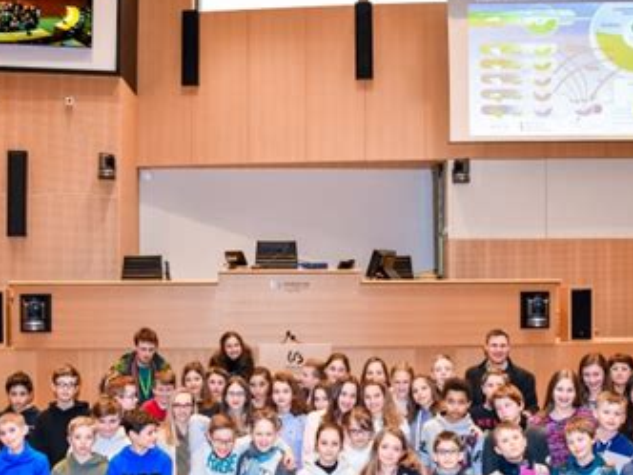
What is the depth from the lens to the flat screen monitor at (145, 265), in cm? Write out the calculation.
Opposite edges: (121, 267), (164, 267)
True size parallel to the image plane ≈ 37.1 cm
Size in pixels = 164 - 121 = 43 px
Focal length ≈ 830 px
Depth = focal length × true size / size in pixels = 830 × 37.1 / 43 = 716.1 cm
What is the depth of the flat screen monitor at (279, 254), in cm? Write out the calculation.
Opposite edges: (255, 255), (298, 255)
True size parallel to the image plane ≈ 36.4 cm
Size in pixels = 298 - 255 = 43 px
Depth = focal length × true size / size in pixels = 830 × 36.4 / 43 = 702.6 cm
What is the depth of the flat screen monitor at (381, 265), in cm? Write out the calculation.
Opposite edges: (365, 273), (397, 273)
True size parallel to the image plane ≈ 28.5 cm
Size in pixels = 397 - 365 = 32 px
Depth = focal length × true size / size in pixels = 830 × 28.5 / 32 = 739.2 cm
